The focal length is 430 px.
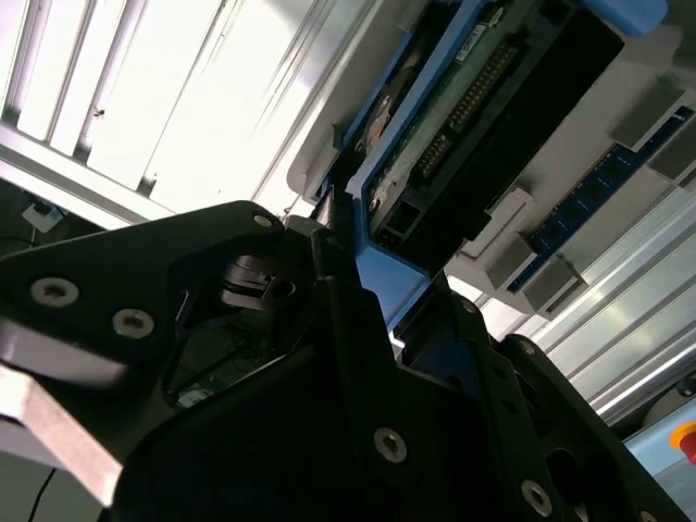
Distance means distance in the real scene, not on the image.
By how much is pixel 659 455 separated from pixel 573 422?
35.6cm

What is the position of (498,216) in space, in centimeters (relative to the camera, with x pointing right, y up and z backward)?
(9.5, 2.5, -26.8)

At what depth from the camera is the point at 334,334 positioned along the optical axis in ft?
0.271

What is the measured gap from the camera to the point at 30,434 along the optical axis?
6.8cm

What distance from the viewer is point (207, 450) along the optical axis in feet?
0.199

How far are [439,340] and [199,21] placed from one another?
0.680 ft

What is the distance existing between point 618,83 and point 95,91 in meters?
0.291

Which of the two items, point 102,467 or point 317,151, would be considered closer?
point 102,467

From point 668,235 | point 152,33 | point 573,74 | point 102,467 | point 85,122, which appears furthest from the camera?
point 668,235

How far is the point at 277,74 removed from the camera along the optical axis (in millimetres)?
237

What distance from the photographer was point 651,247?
0.981 feet

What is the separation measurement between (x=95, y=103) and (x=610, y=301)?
1.228 feet

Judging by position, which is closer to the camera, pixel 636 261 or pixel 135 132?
pixel 135 132

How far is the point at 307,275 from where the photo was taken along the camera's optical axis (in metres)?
0.111

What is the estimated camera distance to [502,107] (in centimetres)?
9.4

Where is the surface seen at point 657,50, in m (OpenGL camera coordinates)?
(0.165, 0.110, -0.226)

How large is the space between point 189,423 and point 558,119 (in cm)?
9.4

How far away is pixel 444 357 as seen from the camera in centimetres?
11.0

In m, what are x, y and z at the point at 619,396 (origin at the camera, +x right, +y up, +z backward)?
(0.244, -0.124, -0.381)

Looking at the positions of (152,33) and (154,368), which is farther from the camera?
(152,33)

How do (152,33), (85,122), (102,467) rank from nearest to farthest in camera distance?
(102,467)
(152,33)
(85,122)

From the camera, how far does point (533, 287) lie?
0.299m
